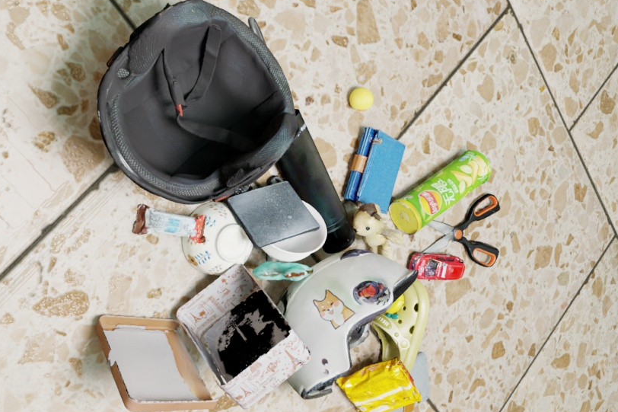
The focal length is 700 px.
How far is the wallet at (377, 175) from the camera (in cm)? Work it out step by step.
Opposite edges: (383, 132), (363, 203)
Real span parallel to the image plane ≈ 13.0 cm
Span in the image = √((383 − 363)² + (203 − 132)²) = 74 px
Distance from the camera = focal length × real span / span in the image = 700 × 13.0 / 74 = 123.0 cm
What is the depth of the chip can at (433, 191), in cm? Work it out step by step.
Opposite edges: (394, 224), (486, 158)
Real span parallel to the image plane ≈ 21.1 cm
Span in the image = √((486 − 394)² + (224 − 158)²) = 113 px
Distance from the camera = focal length × real span / span in the image = 700 × 21.1 / 113 = 130.7 cm
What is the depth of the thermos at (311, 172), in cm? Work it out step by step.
Opposite edges: (295, 110), (354, 238)
Real span parallel to the image plane ≈ 23.1 cm
Span in the image = √((354 − 295)² + (238 − 110)²) = 141 px
Distance from the camera = focal length × real span / span in the image = 700 × 23.1 / 141 = 114.7 cm
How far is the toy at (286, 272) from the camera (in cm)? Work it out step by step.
Opposite edges: (252, 270), (311, 272)
Real span parallel to the image plane ≈ 8.9 cm
Span in the image = √((311 − 252)² + (272 − 270)²) = 59 px
Distance from the camera = focal length × real span / span in the image = 700 × 8.9 / 59 = 105.6 cm
